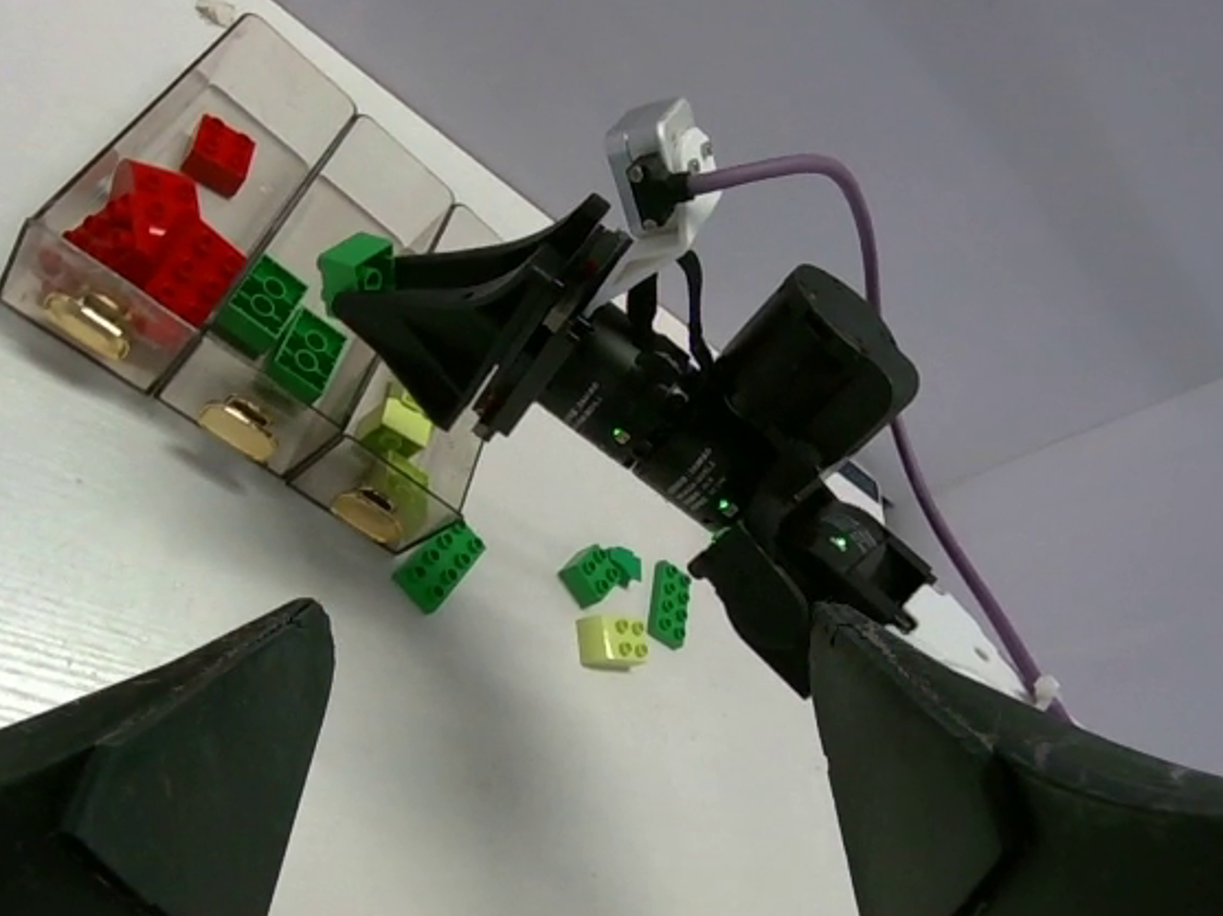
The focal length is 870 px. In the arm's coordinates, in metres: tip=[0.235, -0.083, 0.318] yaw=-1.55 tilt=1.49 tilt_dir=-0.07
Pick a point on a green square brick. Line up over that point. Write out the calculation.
Green square brick: at (304, 361)
Where the gripper would land: (20, 860)
Offset right in the picture ≈ 0.048 m
Offset up in the picture ≈ 0.274 m
Picture right, in the arm's axes = (cos(yaw), sin(yaw)) = (cos(-1.55), sin(-1.55)) = (0.021, -1.000)
Picture up, in the arm's axes = (-sin(yaw), cos(yaw)) = (1.000, 0.021)
Move = offset right × picture right + offset up × picture up = 0.048 × (0.021, -1.000) + 0.274 × (1.000, 0.021) = (0.275, -0.042) m
Target = tip + move = (0.235, -0.083) + (0.275, -0.042) = (0.510, -0.125) m
Length of the move = √(0.275² + (-0.042)²) = 0.278 m
Lined up to begin with (within 0.02 m)? 0.278 ≥ 0.02, so no
